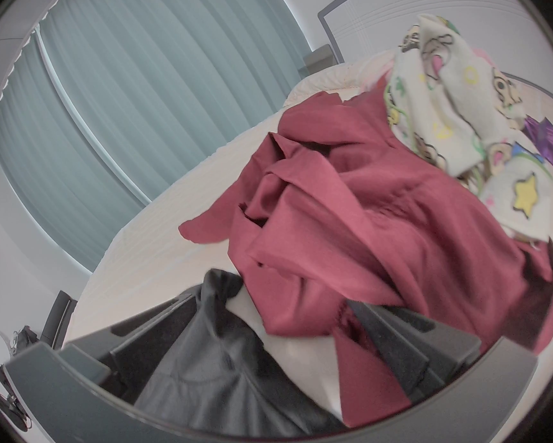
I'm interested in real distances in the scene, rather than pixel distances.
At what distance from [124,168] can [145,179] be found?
20.4 centimetres

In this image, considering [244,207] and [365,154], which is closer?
[365,154]

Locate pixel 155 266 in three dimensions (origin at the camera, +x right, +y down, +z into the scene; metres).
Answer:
(-0.238, 0.092, 0.276)

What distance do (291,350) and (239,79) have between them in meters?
1.381

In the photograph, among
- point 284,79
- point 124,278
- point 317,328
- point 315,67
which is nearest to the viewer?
point 317,328

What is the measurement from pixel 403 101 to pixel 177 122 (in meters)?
1.325

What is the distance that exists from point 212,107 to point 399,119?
125.6 centimetres

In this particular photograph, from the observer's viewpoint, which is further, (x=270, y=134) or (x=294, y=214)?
(x=270, y=134)

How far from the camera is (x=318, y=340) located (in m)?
0.097

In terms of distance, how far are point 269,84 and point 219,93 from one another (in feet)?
1.233

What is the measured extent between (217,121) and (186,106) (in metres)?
0.257

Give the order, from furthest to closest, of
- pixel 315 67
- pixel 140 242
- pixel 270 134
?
pixel 315 67 > pixel 140 242 > pixel 270 134

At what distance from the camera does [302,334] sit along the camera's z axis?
0.311 feet

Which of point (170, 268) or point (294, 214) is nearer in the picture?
point (294, 214)

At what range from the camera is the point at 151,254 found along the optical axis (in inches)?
12.98

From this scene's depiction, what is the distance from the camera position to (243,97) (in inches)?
39.31

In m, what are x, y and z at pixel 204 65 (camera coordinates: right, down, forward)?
(-0.474, -1.050, 0.780)

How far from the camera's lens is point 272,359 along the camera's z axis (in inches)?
3.70

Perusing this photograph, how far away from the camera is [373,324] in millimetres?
67

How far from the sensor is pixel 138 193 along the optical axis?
112.1 cm

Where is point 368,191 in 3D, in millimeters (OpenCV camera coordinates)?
(53, -16, 87)

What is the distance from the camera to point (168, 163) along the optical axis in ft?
3.576

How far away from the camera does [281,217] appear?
3.82 inches
